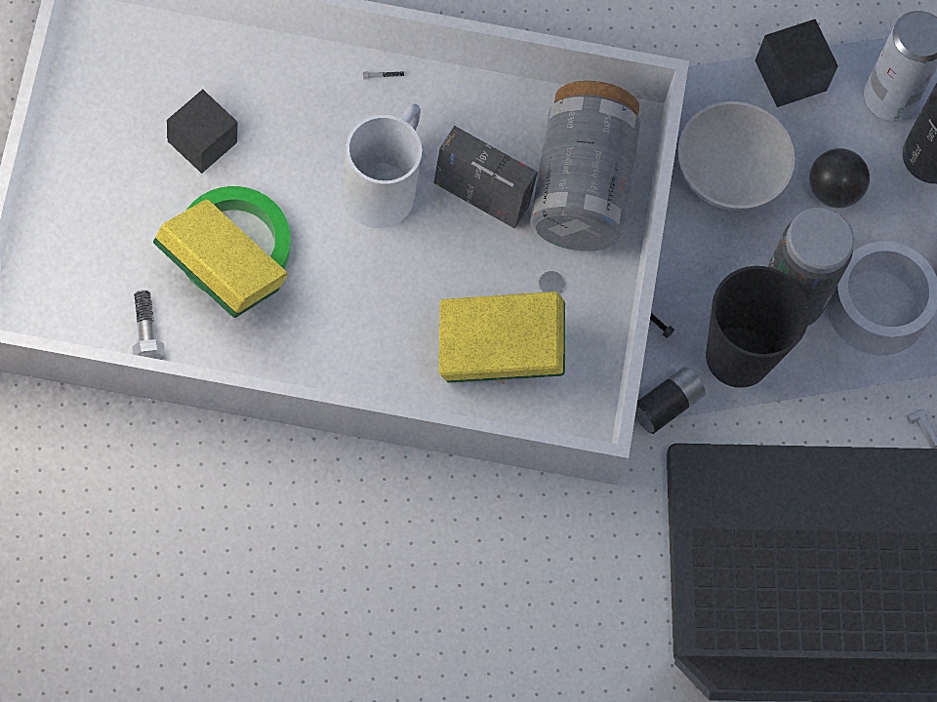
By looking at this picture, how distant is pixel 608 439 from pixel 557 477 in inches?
2.34

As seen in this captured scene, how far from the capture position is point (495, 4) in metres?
2.758

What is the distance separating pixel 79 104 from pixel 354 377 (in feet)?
1.224

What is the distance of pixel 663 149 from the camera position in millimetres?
2634

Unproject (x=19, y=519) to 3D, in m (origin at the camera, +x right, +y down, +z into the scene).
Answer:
(-0.398, 0.149, 2.532)

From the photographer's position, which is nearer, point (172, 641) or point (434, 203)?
point (172, 641)

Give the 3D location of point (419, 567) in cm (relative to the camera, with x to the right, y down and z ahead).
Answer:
(-4.4, 19.4, 254.7)

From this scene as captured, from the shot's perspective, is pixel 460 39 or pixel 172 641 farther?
pixel 460 39

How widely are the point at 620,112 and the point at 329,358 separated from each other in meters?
0.351

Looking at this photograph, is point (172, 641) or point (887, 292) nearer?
point (172, 641)

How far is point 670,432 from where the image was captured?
2.614 m

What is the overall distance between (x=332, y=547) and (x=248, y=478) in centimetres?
9.9

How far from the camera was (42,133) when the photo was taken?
8.742 ft

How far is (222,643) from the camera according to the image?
2507 millimetres

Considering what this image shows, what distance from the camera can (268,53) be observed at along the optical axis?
271.5 centimetres

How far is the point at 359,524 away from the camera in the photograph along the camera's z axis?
8.389 ft

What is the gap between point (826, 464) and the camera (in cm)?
260.3
